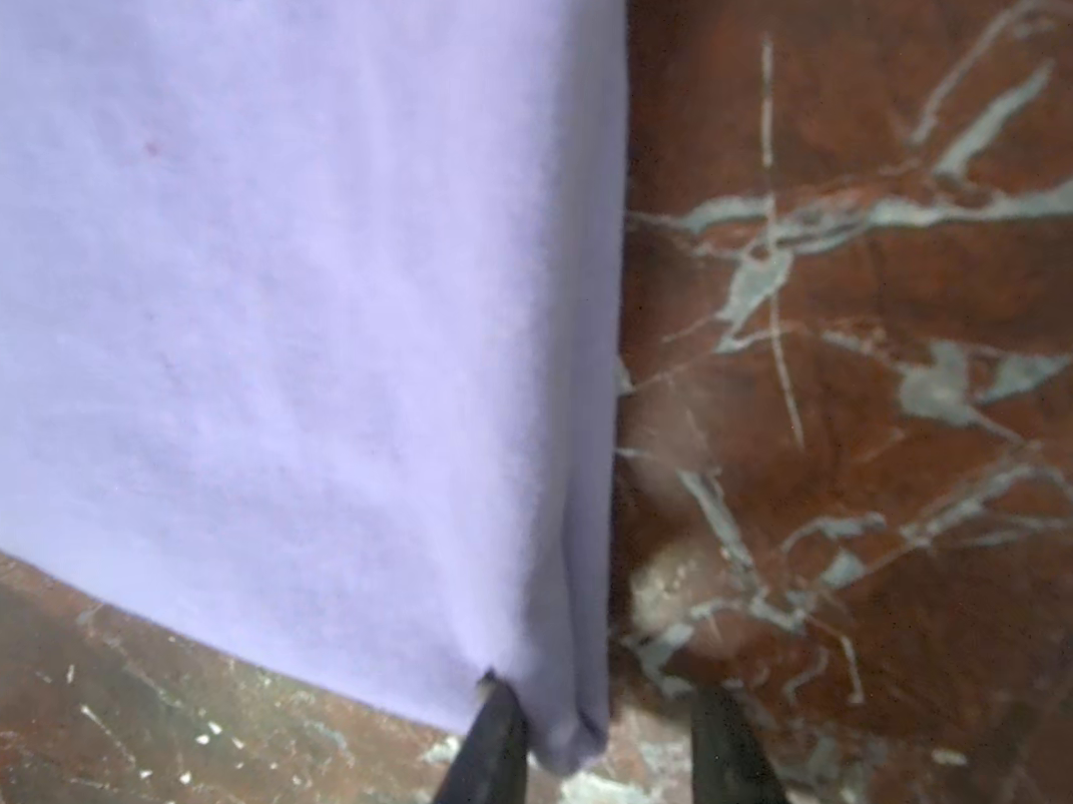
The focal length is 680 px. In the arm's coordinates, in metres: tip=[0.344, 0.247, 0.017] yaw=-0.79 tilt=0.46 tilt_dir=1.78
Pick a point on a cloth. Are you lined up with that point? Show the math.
Cloth: at (148, 23)
Spot straight below the gripper: (606, 693)
Offset right in the image ≈ -0.058 m
Offset up in the image ≈ 0.087 m
Image right, in the arm's axes = (cos(yaw), sin(yaw)) = (cos(-0.79), sin(-0.79)) = (0.704, -0.710)
Image up, in the arm's axes = (-sin(yaw), cos(yaw)) = (0.710, 0.704)
Move = offset right × image right + offset up × image up = -0.058 × (0.704, -0.710) + 0.087 × (0.710, 0.704) = (0.021, 0.102) m
Target = tip + move = (0.344, 0.247) + (0.021, 0.102) = (0.365, 0.349) m
Length of the move = √(0.021² + 0.102²) = 0.104 m
Lined up (within 0.02 m)? 0.104 ≥ 0.02, so no
